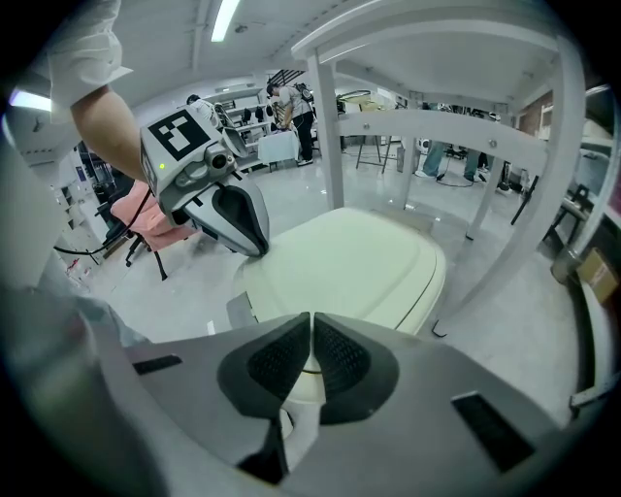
How far is it from pixel 330,149 over to pixel 279,272 (centimetres)?
37.6
How much farther from the camera is pixel 191,248 than pixel 194,261 (centimetres)?
13.8
In this picture, how far from the camera is pixel 406,165 (centimetres)?
82.3
Work out how far pixel 330,149 is from the camera's viewpoint. Measure in centimetres.
37.6
